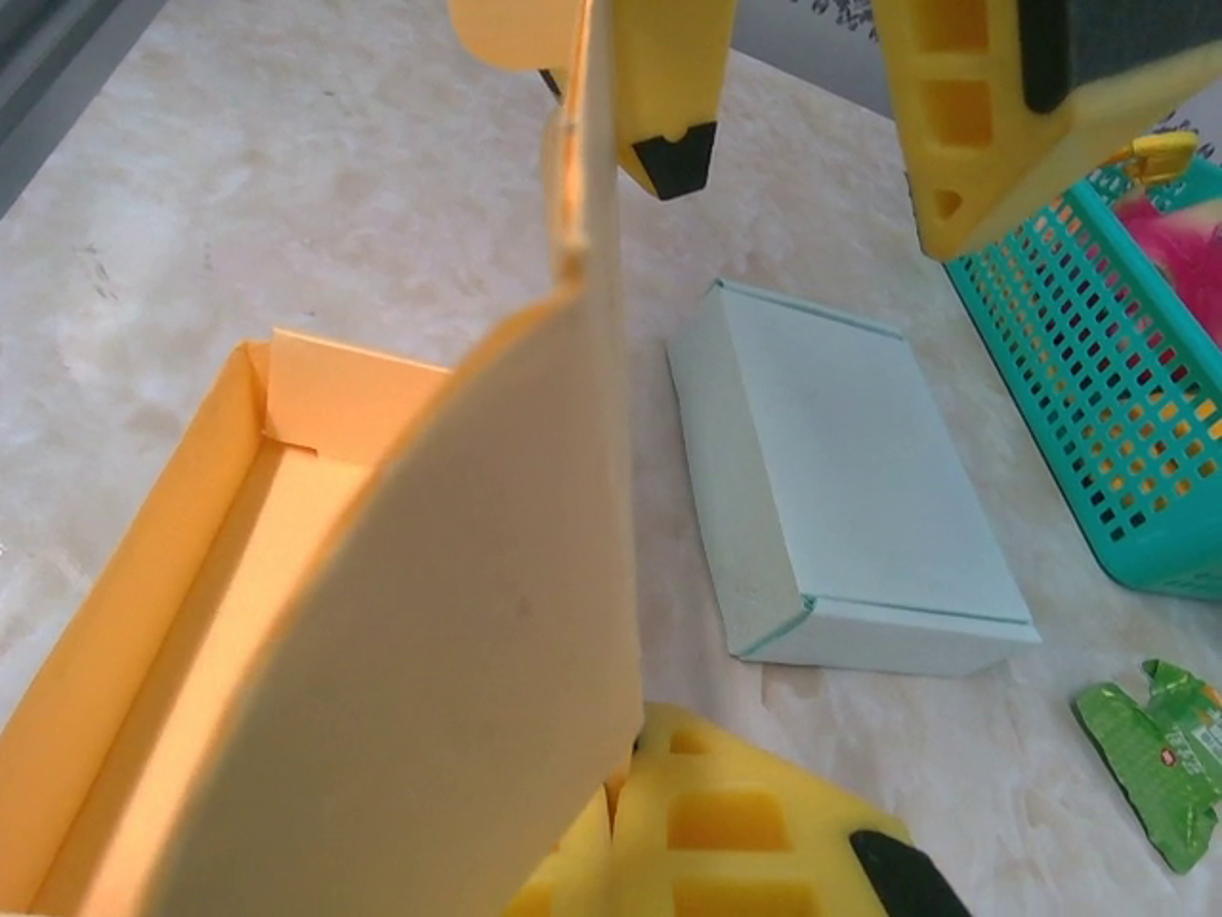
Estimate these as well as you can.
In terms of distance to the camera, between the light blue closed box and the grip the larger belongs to the light blue closed box.
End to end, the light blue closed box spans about 0.167 m.
